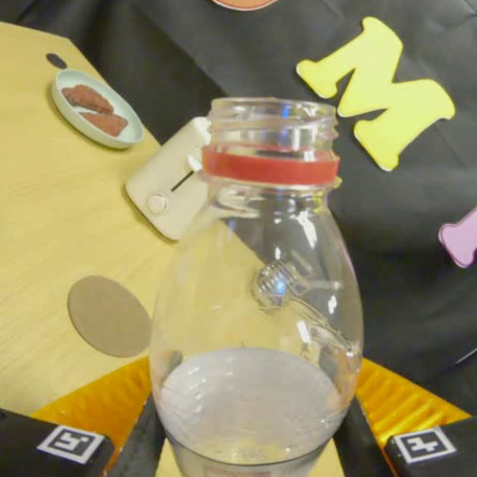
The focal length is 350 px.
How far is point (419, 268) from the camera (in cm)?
84.1
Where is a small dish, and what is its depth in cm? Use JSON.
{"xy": [70, 78], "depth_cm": 60.0}
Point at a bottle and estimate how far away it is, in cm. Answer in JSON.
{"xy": [256, 334], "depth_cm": 7.4}
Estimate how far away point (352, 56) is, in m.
0.747
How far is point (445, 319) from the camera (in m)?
0.869
